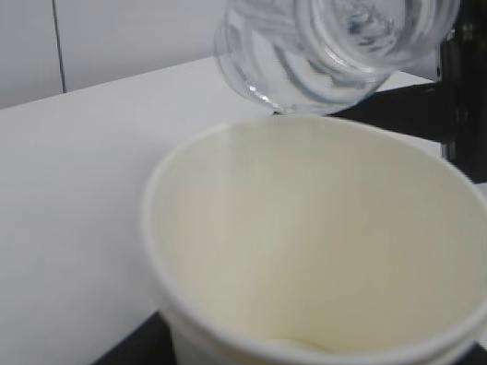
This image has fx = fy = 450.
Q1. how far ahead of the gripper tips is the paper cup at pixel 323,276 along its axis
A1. 0.8in in the pointing direction.

